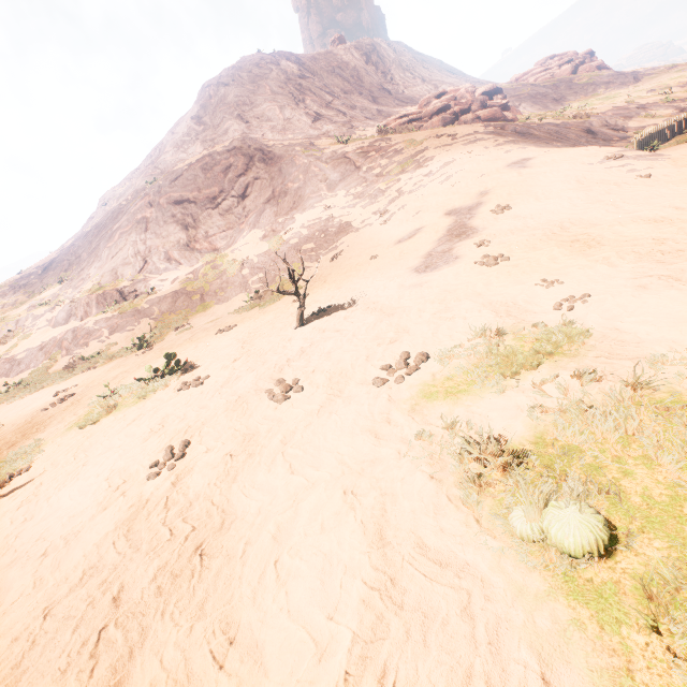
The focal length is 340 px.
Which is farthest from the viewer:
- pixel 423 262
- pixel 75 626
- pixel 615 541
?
pixel 423 262

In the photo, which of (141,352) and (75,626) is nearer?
(75,626)

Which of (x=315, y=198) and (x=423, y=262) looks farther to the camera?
(x=315, y=198)

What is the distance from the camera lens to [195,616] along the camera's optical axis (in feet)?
8.02

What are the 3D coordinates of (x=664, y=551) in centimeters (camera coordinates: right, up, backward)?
(173, -112, -185)

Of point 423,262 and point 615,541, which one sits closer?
point 615,541

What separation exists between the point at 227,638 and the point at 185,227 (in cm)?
2741

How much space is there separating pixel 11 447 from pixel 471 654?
34.7 ft

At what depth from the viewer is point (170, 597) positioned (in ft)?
8.75

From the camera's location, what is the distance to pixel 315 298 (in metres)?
11.6

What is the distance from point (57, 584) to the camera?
3236mm

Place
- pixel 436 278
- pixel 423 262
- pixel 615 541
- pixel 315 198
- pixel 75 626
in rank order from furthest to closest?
pixel 315 198 > pixel 423 262 > pixel 436 278 > pixel 75 626 > pixel 615 541

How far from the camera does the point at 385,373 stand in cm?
483

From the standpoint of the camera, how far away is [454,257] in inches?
371

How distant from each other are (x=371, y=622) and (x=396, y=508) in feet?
2.67

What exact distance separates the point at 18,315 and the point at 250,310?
2444cm

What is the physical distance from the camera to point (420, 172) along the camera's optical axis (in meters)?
17.6

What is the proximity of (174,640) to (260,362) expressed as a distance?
209 inches

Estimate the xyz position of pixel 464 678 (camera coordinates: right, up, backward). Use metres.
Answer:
(0.58, -1.60, -1.64)

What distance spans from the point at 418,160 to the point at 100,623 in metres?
21.0

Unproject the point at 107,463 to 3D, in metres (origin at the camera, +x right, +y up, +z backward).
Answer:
(-3.65, -1.85, -5.32)

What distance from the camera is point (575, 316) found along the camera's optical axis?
4.50 meters

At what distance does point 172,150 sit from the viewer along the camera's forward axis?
36.6 metres
